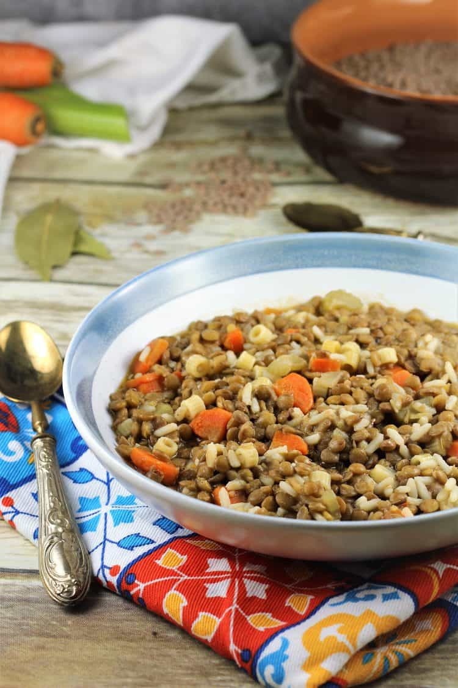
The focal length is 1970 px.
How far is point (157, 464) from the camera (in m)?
0.888
